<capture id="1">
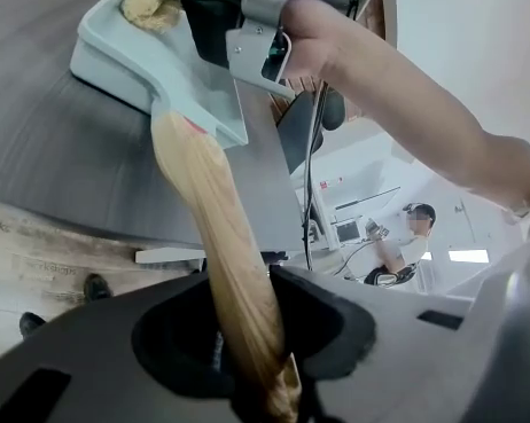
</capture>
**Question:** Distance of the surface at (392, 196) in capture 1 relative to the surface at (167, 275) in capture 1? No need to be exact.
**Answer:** Somewhere around 2673mm.

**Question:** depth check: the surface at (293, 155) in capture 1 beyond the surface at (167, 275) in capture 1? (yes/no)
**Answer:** Yes

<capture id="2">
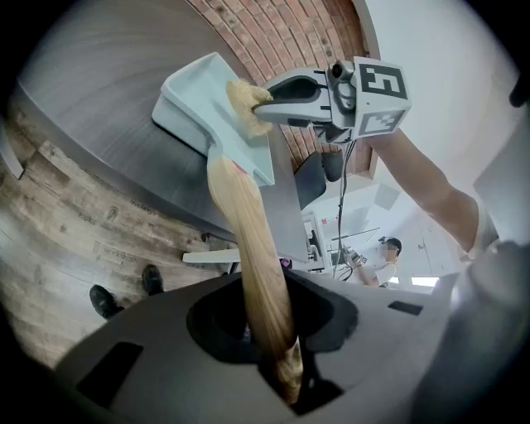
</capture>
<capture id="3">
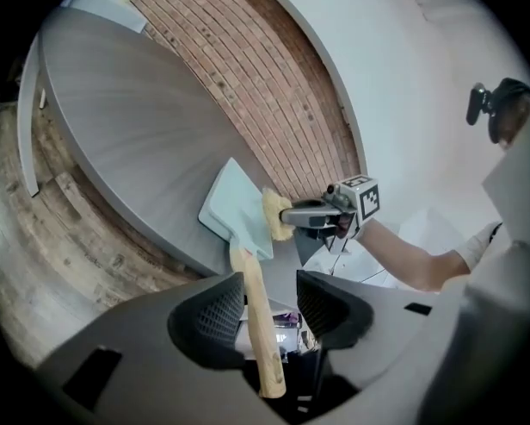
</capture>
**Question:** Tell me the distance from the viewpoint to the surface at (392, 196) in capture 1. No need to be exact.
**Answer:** 2136mm or so.

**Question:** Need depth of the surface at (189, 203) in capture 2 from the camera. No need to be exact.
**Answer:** 86mm, roughly.

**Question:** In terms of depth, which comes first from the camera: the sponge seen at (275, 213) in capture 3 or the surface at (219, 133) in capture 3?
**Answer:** The nearer one is the sponge seen at (275, 213) in capture 3.

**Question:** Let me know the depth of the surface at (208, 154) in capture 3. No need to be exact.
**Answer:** 276mm, roughly.

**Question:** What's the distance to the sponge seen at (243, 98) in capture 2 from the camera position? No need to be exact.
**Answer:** Somewhere near 121mm.

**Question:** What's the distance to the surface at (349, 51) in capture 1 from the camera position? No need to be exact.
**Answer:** Somewhere near 93mm.

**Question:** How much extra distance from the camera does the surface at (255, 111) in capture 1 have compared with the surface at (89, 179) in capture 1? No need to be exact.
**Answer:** The surface at (255, 111) in capture 1 is 339mm farther back.

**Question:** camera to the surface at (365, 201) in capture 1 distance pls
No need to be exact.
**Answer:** 2054mm from the camera.

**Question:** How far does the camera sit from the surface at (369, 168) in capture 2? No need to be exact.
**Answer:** About 958mm from the camera.

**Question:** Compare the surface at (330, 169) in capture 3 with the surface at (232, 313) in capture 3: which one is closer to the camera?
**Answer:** It's the surface at (232, 313) in capture 3.

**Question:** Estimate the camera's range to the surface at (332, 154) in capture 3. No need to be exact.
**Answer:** Roughly 822mm.

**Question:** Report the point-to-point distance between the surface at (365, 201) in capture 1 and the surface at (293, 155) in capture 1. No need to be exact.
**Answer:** They're about 1535mm apart.

